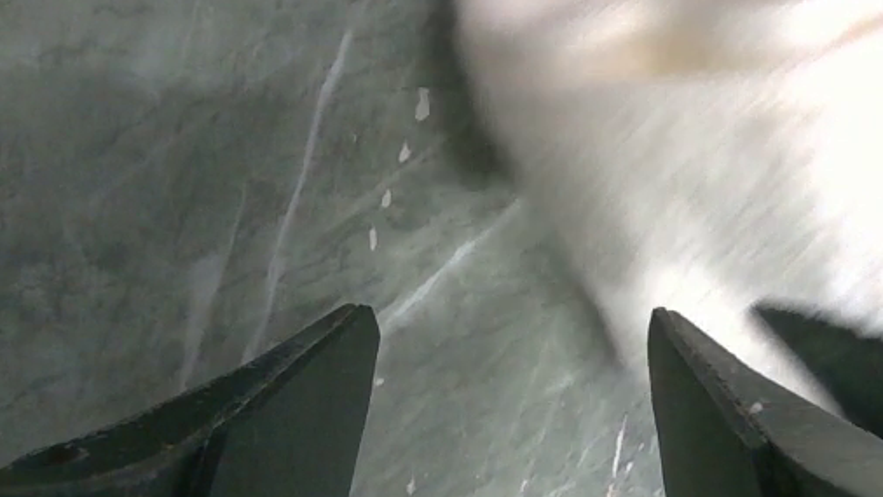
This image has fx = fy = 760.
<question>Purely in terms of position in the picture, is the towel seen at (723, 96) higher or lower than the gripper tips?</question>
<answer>higher</answer>
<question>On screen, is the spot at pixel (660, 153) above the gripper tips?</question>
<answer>yes</answer>
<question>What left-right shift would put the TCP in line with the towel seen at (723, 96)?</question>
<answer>37 millimetres to the right</answer>
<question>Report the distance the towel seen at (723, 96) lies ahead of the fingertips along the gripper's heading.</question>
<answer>18 millimetres</answer>
